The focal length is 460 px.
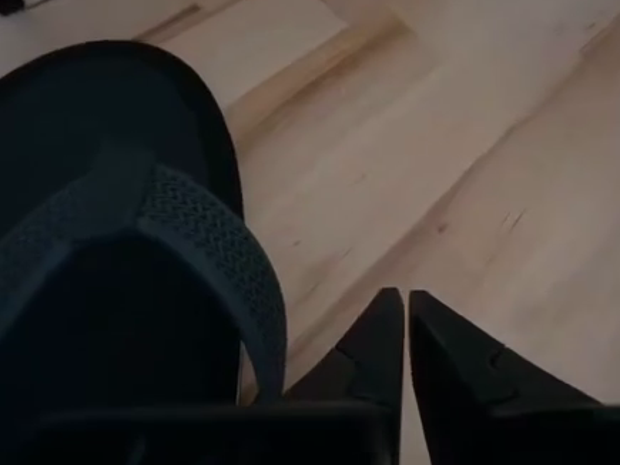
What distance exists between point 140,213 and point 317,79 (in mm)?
122

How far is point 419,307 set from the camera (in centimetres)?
9.3

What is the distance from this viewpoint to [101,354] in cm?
15.2

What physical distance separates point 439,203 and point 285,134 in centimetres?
7.4

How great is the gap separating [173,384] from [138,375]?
1.1cm

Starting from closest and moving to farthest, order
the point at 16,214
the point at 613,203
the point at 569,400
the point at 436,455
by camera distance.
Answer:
the point at 569,400 → the point at 436,455 → the point at 16,214 → the point at 613,203

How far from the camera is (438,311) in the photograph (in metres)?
0.089

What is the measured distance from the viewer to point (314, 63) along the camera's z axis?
220mm

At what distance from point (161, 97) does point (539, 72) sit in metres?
0.191

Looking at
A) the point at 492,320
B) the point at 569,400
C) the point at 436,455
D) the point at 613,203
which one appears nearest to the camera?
the point at 569,400

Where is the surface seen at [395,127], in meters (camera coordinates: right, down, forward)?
(0.040, -0.049, 0.212)

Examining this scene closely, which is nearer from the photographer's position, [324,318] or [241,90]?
[324,318]

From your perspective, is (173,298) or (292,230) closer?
(173,298)

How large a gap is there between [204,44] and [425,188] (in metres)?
0.120

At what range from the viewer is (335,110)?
0.211m

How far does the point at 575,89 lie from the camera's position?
23.5 centimetres

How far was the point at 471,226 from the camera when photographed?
196 mm

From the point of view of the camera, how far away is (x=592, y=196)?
0.688 feet

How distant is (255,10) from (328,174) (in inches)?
3.73

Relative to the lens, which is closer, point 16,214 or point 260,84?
point 16,214

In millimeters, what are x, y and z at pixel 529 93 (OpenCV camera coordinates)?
(115, -73, 230)

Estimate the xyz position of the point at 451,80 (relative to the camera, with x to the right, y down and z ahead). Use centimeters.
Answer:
(7.1, -7.7, 22.7)

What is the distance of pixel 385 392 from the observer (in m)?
0.060
